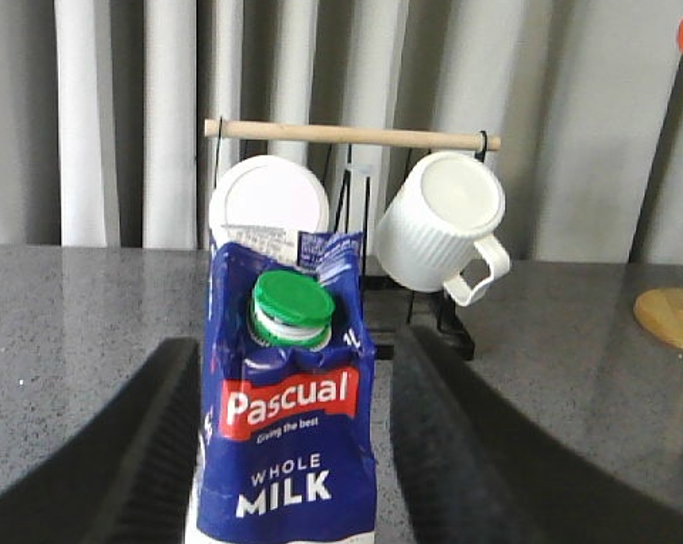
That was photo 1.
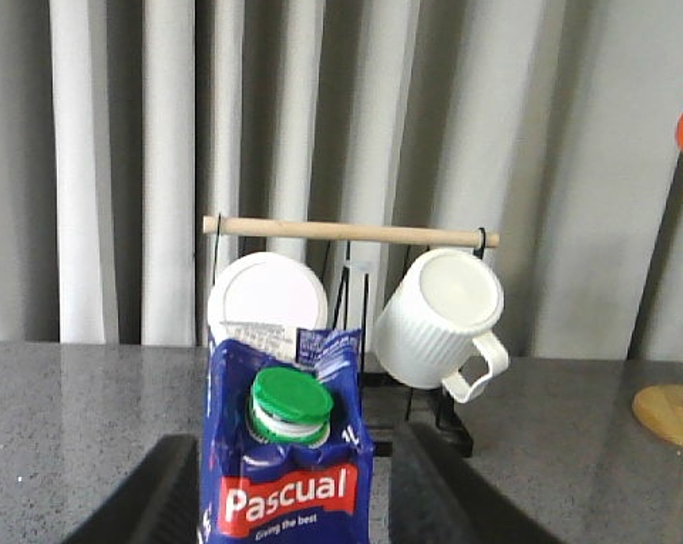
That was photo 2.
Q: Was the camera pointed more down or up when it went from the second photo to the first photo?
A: down
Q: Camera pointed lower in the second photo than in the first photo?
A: no
